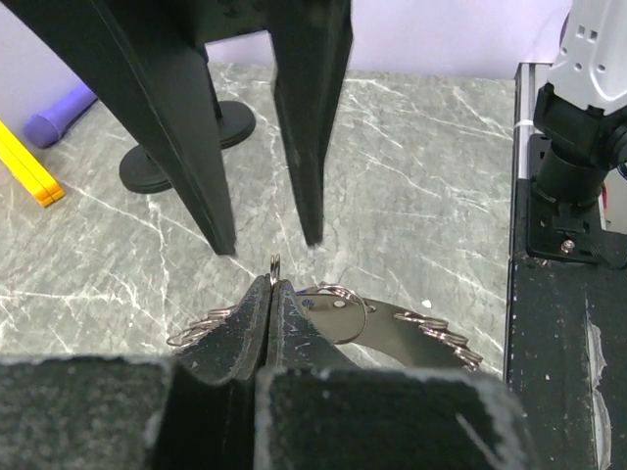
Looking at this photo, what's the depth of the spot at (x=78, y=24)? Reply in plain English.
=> It's roughly 3.6 in from the lens.
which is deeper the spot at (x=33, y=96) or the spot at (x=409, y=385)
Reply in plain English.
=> The spot at (x=33, y=96) is farther.
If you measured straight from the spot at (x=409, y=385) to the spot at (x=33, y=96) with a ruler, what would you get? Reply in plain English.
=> Best guess: 31.2 in.
